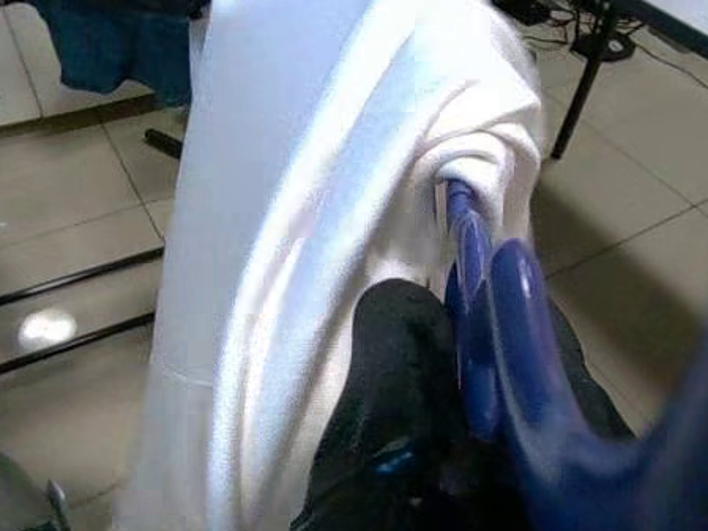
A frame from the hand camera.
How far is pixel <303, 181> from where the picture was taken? 0.121 meters
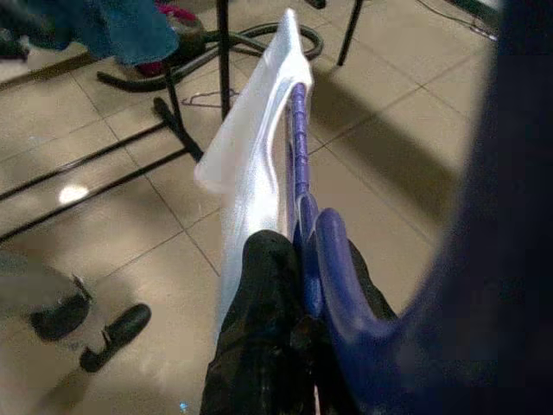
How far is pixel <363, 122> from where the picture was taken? 1.211 meters
